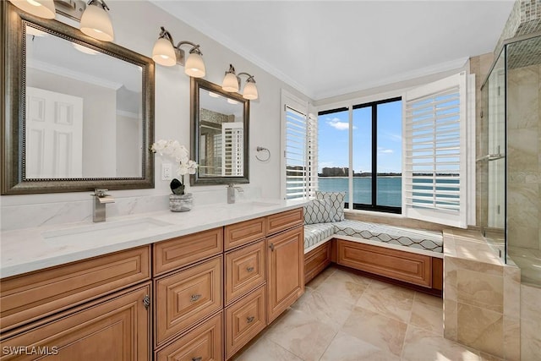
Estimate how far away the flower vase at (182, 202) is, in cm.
152.0
